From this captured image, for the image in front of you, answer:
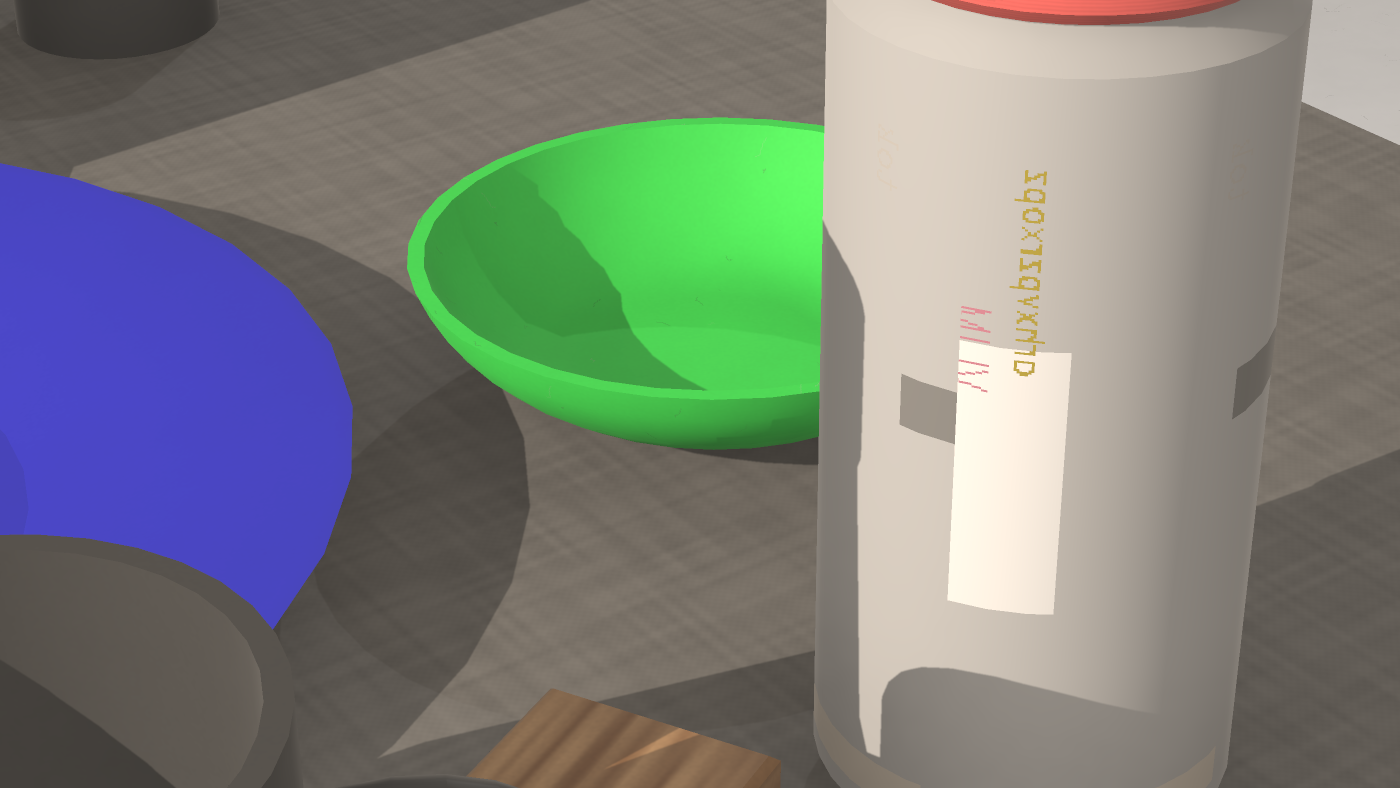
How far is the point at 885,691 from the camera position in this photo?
1.244ft

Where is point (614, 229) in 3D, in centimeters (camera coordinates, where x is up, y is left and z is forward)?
(3.2, 1.7, 54.2)

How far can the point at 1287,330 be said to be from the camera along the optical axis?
1.729ft

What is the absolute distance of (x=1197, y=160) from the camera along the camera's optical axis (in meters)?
0.33

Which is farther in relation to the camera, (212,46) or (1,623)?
(212,46)

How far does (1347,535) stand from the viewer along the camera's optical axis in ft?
1.52

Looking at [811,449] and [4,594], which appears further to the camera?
[811,449]

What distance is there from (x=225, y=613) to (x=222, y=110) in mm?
356

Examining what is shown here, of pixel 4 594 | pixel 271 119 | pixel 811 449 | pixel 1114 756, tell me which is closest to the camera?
pixel 4 594

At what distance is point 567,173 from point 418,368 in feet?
0.17

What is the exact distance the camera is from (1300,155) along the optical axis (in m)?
0.59

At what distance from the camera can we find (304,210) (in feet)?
1.89

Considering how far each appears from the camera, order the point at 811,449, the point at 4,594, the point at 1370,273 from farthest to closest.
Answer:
1. the point at 1370,273
2. the point at 811,449
3. the point at 4,594

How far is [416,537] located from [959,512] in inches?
5.35

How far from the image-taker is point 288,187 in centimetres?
58.4

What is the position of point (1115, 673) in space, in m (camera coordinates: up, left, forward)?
(-0.037, -0.055, 0.368)

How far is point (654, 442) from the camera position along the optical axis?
0.47 meters

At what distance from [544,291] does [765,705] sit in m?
0.13

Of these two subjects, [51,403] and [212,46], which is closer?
[51,403]

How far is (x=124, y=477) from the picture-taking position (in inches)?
18.34

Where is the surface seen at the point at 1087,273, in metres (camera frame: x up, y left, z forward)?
(0.015, -0.047, 0.336)

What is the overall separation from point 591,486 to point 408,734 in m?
0.07

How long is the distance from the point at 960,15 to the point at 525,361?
6.03 inches
